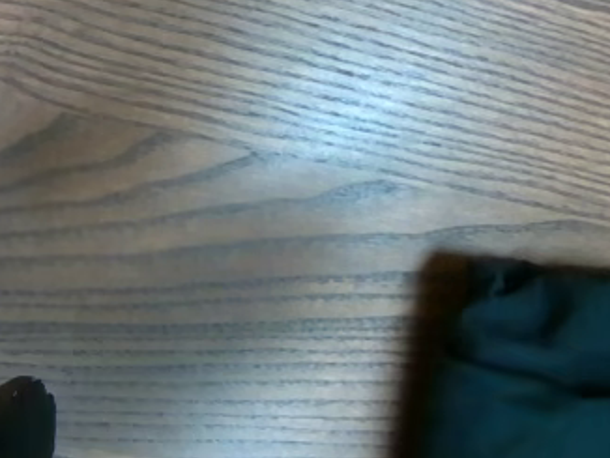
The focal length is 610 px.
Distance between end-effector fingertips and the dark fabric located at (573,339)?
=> roughly 16.8cm
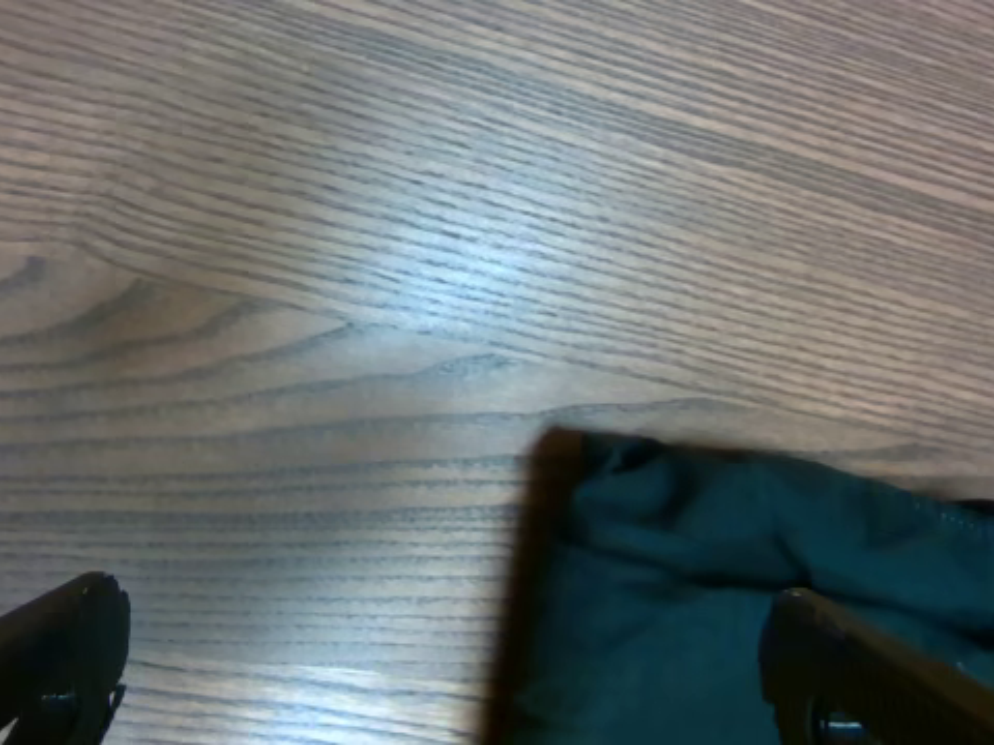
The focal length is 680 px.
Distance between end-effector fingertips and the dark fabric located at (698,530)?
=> roughly 15.9cm
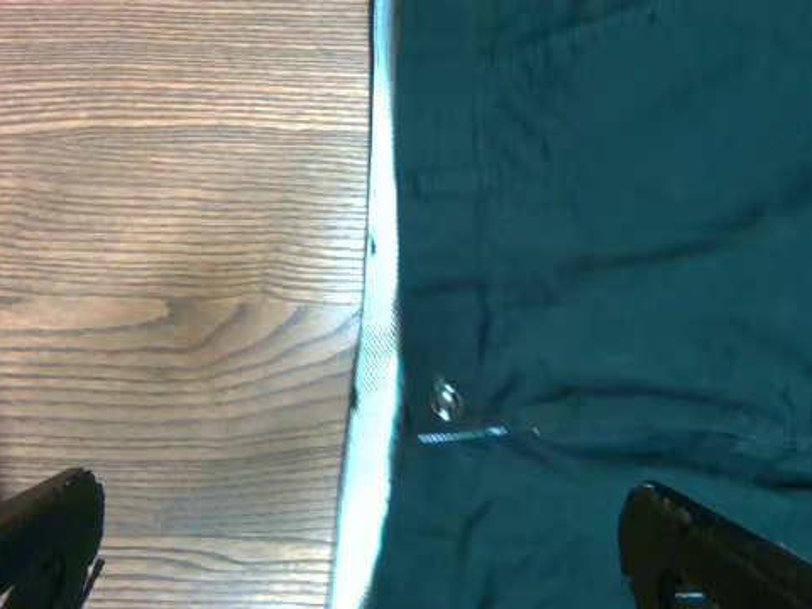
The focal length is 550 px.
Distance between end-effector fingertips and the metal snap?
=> roughly 19.6cm
